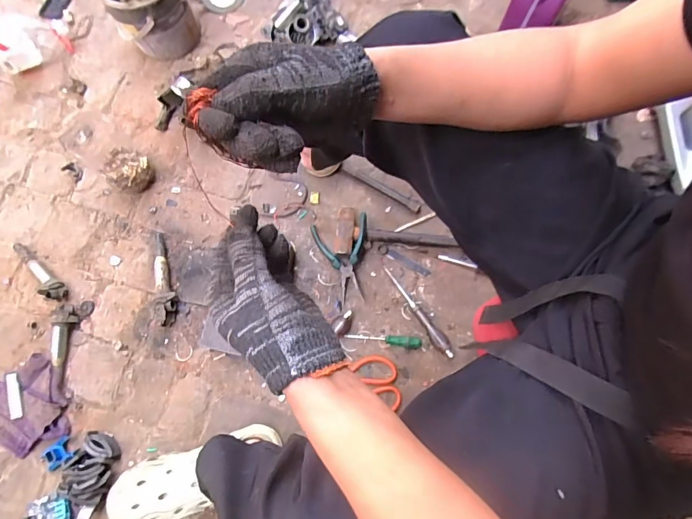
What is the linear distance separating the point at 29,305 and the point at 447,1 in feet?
3.788

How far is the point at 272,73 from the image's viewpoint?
263 millimetres

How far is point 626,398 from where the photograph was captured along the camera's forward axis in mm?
368

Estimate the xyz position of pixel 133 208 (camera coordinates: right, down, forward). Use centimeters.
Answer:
(-44.3, -10.7, 84.3)

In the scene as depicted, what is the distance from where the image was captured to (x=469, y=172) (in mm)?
435

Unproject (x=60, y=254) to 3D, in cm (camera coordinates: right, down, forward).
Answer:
(-58.0, -1.0, 82.0)

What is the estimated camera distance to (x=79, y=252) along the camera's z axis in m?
0.827

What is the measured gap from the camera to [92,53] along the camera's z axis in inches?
35.89

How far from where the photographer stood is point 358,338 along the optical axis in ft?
2.601

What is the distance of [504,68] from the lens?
339 millimetres

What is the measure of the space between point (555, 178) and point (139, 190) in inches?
30.67

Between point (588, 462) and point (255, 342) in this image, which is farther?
point (588, 462)

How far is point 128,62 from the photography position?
91.6cm

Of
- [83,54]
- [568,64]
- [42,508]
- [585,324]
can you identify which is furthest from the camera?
[83,54]

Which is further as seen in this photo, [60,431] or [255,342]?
[60,431]

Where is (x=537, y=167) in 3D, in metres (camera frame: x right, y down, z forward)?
(0.200, -0.096, 0.422)

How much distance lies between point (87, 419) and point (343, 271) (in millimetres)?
552

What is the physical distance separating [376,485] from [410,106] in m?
0.288

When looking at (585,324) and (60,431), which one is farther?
(60,431)

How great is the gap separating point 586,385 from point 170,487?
0.576 meters

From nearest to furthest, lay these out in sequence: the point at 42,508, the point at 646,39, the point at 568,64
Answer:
the point at 646,39 < the point at 568,64 < the point at 42,508

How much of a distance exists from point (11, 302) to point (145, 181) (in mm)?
348

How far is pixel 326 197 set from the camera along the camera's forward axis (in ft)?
2.840
